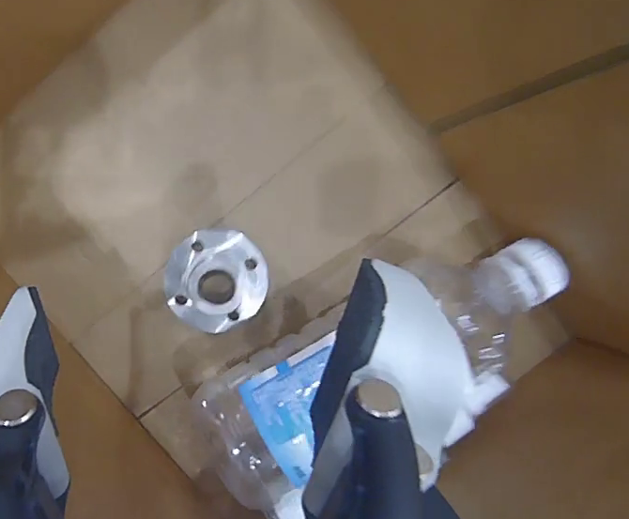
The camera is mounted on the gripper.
Q1. How far into the scene is the metal flange at (x=216, y=286), counting from the camera (metres)? A rough figure will do.
A1. Approx. 0.23 m

Q2. Find the depth of the bottle at (x=258, y=417). Measure in metres. A rough figure will do.
A2. Approx. 0.19 m

Q3. In this picture, how far from the camera is the surface at (x=228, y=1) (metres)? A rough figure will do.
A3. Approx. 0.23 m

Q4. In this picture, how far from the camera is the surface at (x=519, y=494) (metres)? A rough figure will do.
A4. Approx. 0.21 m

Q5. From the camera, how far is the surface at (x=460, y=191) (metres)? A rough figure will do.
A5. Approx. 0.26 m

Q6. Depth estimate for the surface at (x=561, y=267), please. Measure in metres. A rough figure will do.
A6. Approx. 0.23 m

